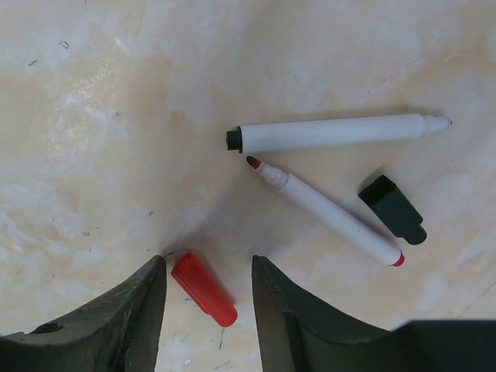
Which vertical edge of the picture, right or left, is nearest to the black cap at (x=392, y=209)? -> right
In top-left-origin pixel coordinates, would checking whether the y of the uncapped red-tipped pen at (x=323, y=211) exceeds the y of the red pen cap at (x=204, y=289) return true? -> no
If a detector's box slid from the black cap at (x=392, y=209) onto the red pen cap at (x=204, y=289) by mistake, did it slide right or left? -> left
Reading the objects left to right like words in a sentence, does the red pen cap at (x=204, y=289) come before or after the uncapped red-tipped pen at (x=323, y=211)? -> before
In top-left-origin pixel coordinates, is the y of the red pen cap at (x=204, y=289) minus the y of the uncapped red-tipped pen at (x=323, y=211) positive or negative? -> positive
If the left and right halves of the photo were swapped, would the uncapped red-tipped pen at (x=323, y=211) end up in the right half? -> no
